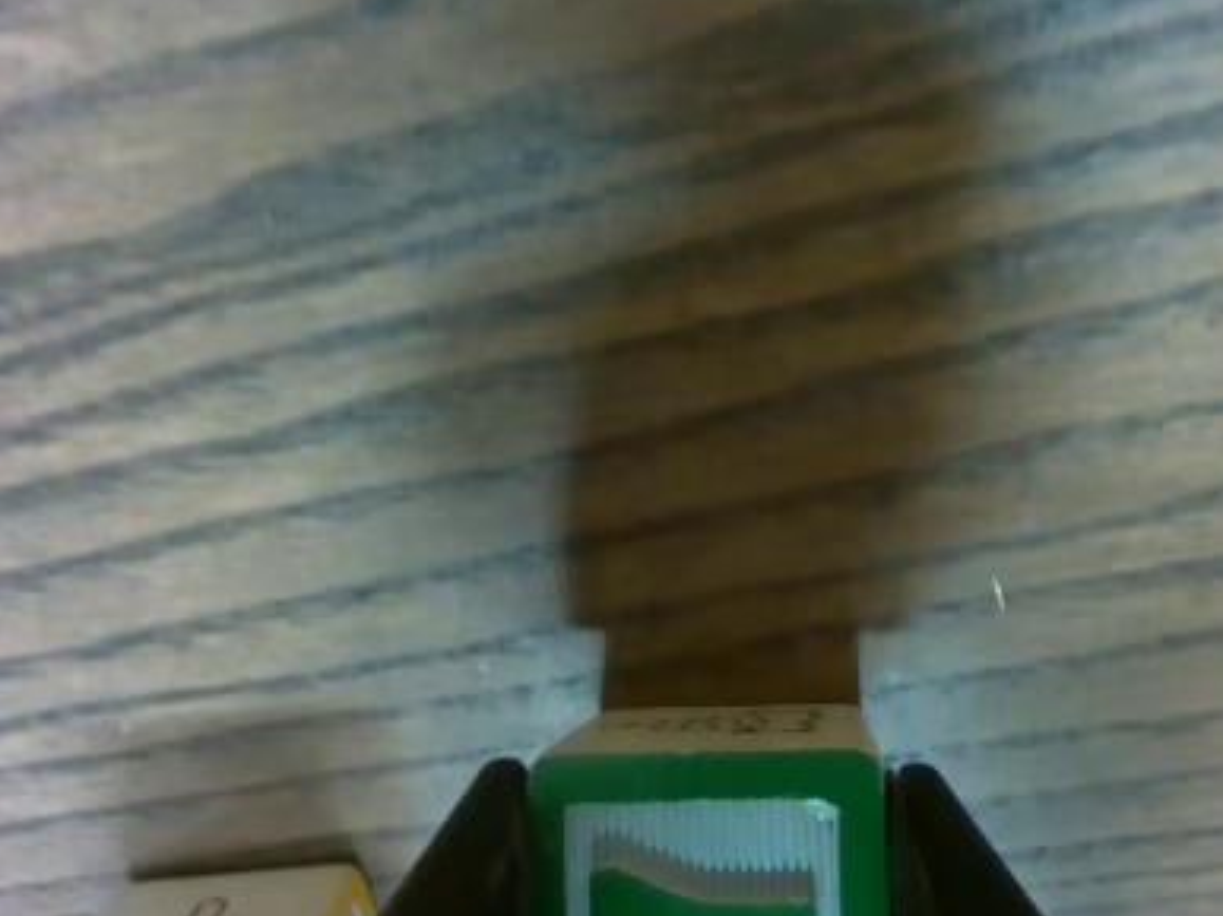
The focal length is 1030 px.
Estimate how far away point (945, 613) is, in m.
0.110
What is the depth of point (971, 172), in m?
0.094
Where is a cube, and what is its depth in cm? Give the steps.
Location: (711, 914)
Endpoints: (533, 863), (882, 863)
Span in pixels = 882 - 533 = 349 px
Actual span ≈ 2.7 cm
Distance from the camera = focal length · actual span / span in pixels = 1030 · 2.7 / 349 = 8.0 cm
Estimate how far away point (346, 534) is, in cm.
10.8
